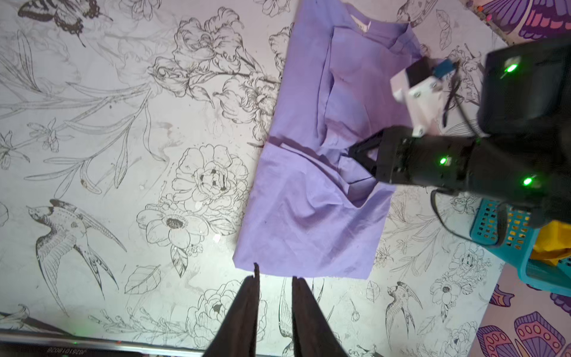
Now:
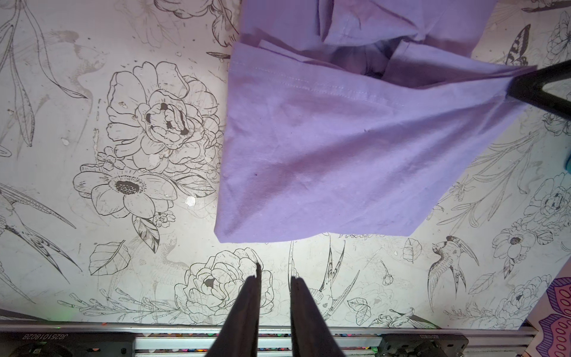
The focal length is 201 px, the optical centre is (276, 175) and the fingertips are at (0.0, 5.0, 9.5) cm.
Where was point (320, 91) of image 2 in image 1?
[312, 176]
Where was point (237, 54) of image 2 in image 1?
[267, 149]
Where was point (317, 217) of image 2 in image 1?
[302, 260]
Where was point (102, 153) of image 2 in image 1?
[164, 197]
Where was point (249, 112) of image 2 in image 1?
[268, 182]
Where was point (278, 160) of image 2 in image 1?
[281, 214]
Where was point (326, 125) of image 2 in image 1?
[312, 196]
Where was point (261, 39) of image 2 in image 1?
[282, 142]
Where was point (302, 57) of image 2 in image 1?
[304, 154]
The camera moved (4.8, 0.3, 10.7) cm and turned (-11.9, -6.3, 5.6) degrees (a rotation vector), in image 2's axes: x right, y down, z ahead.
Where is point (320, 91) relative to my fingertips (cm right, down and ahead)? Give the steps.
Match in image 1: (312, 176)
Lens distortion: small, but non-square pixels can throw off triangulation
Depth by eye ≈ 18.7 cm
Right of the camera ≈ 4.1 cm
Down from the camera ≈ -7.3 cm
From the fingertips = (right, down, depth) − fingertips = (4.1, -7.3, 18.7) − (0.0, 5.0, 9.5) = (4.1, -12.3, 9.2) cm
Between the fingers? no
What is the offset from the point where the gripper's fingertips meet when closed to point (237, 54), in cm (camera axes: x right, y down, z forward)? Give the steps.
Match in image 1: (267, 149)
Lens distortion: small, but non-square pixels can throw off triangulation
Depth by eye ≈ 18.2 cm
Right of the camera ≈ -3.5 cm
Down from the camera ≈ -10.2 cm
From the fingertips = (right, down, depth) − fingertips = (-3.5, -10.2, 18.2) − (0.0, 5.0, 9.5) = (-3.5, -15.2, 8.7) cm
Between the fingers? no
